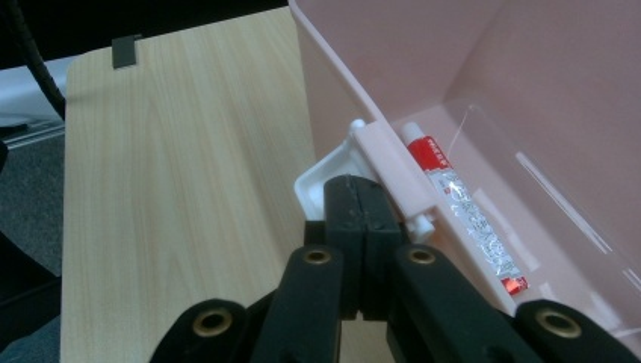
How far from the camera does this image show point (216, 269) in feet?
0.667

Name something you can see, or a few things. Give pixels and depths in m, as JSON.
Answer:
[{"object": "white latch", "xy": [313, 177], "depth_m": 0.103}]

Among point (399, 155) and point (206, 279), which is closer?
point (399, 155)

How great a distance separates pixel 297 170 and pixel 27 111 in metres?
1.245

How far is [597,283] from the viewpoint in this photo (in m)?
0.197

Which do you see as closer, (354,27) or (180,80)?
(354,27)

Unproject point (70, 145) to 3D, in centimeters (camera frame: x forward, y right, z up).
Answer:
(25.5, -19.5, 2.8)

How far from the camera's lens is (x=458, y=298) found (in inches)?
2.29

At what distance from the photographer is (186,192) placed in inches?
9.15

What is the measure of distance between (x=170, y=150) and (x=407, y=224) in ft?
0.724

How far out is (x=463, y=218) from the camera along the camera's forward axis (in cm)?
20.0

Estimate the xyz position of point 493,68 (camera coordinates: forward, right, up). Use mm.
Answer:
(246, 131, 85)

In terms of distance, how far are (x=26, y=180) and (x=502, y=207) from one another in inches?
53.11

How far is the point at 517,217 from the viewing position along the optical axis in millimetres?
220

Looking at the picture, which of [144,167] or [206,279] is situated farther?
[144,167]

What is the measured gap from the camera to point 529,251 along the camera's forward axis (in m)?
0.207

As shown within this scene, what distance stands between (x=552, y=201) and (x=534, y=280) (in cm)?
6.2

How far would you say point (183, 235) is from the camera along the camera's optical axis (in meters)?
0.216
